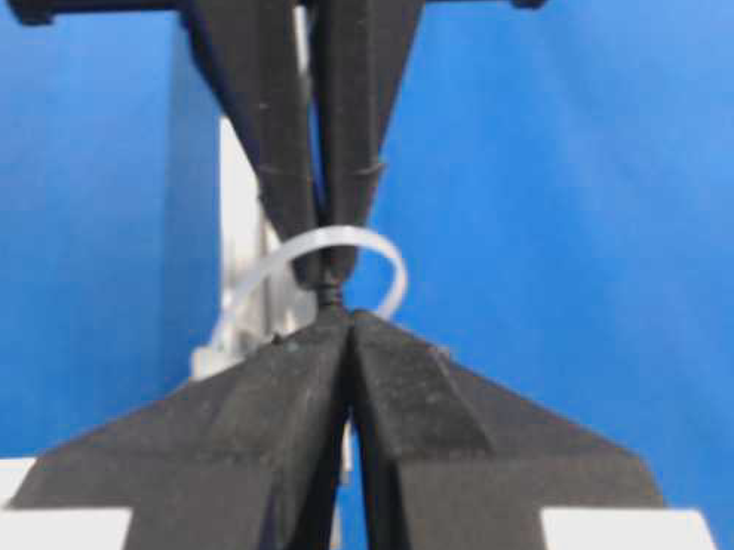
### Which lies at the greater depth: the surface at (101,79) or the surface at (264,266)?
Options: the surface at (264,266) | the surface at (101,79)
the surface at (101,79)

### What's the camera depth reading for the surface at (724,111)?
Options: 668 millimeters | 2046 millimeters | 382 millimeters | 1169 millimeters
382 millimeters

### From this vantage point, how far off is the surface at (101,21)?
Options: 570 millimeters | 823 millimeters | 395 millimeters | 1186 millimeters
395 millimeters

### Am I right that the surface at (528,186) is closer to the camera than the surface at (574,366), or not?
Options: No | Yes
No

